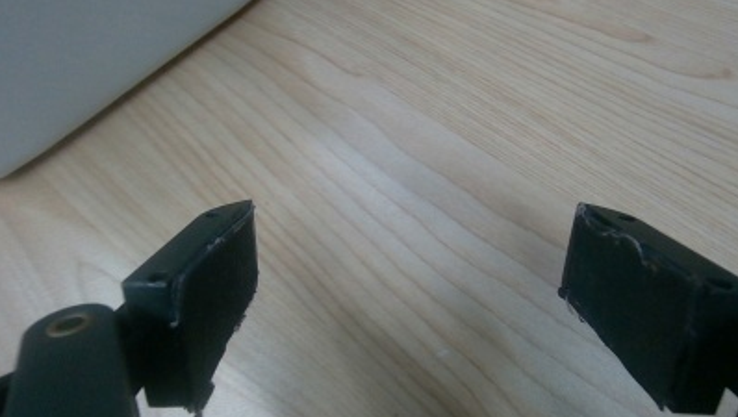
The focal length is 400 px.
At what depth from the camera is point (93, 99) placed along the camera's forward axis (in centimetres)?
16.0

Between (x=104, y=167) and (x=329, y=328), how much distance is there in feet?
0.370

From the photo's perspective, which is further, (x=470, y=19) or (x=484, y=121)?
(x=470, y=19)

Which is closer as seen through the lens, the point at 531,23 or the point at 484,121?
the point at 484,121

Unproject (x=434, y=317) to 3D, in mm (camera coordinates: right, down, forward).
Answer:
(21, 35, 127)

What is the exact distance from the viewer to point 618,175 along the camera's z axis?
0.478ft

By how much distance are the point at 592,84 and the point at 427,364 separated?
0.131 meters

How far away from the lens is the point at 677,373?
0.067 metres

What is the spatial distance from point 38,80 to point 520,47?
188 mm

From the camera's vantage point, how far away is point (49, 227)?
5.88 inches

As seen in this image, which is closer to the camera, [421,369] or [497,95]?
[421,369]

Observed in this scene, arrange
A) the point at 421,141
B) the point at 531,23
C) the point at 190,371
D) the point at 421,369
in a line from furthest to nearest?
the point at 531,23
the point at 421,141
the point at 421,369
the point at 190,371

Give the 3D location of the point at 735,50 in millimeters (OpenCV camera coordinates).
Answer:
(154, -66, 169)

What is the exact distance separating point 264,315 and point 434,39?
0.138 meters

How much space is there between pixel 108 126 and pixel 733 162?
0.245m

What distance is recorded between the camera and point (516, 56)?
0.174m

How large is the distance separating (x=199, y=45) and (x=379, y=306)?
0.148 m

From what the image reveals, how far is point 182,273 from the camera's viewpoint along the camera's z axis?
0.066 m

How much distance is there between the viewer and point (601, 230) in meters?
0.083

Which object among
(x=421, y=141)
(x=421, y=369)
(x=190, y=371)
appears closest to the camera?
(x=190, y=371)

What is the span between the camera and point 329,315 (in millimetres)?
129

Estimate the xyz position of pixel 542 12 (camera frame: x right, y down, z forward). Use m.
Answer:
(0.080, -0.091, 0.185)

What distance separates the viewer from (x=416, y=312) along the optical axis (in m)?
0.128
